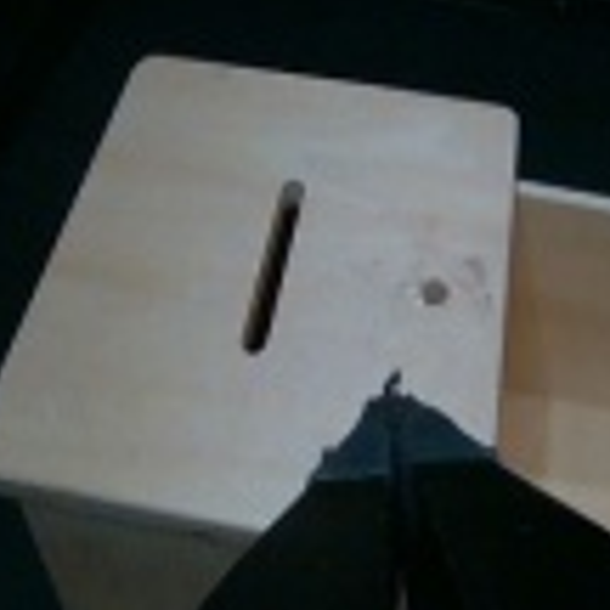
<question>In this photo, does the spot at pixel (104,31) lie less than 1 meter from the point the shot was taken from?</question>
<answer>Yes.</answer>
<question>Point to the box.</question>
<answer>(285,313)</answer>
